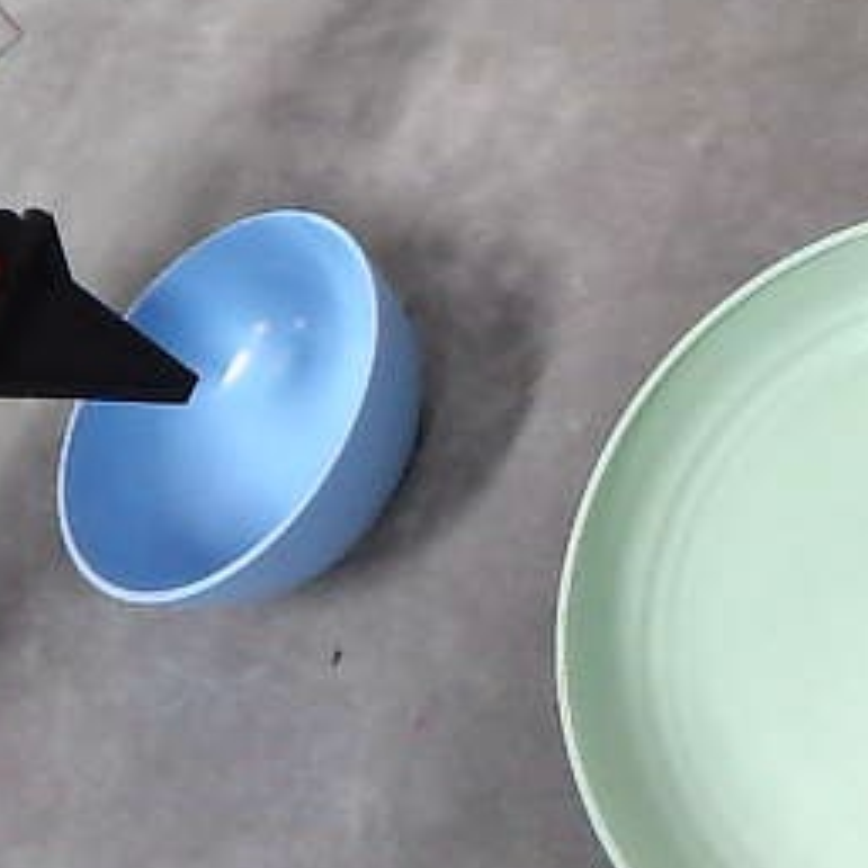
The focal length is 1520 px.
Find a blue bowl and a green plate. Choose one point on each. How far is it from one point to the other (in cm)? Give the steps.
Blue bowl: at (224, 498), depth ≈ 51.7 cm
Green plate: at (839, 744), depth ≈ 36.6 cm
Difference across the image ≈ 18.1 cm
Depth difference = 51.7 - 36.6 = 15.1 cm
Total distance = √(difference across the image² + depth difference²) = √(18.1² + 15.1²) = 23.6 cm
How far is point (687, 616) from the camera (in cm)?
40.0
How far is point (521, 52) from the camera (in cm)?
57.2
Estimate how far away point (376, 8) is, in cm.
63.8
